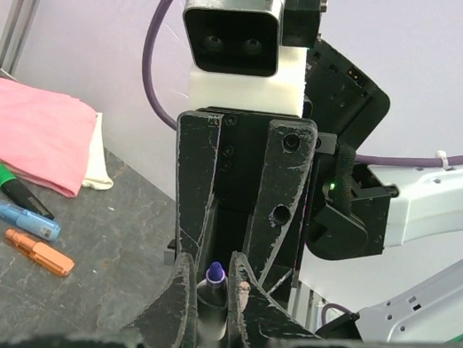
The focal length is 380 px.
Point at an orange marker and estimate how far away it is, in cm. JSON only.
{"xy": [35, 249], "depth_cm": 43.9}
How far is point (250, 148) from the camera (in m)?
0.187
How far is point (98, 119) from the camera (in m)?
0.718
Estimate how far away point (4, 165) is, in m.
0.512
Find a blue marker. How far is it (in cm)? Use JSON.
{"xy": [38, 225], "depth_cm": 46.1}
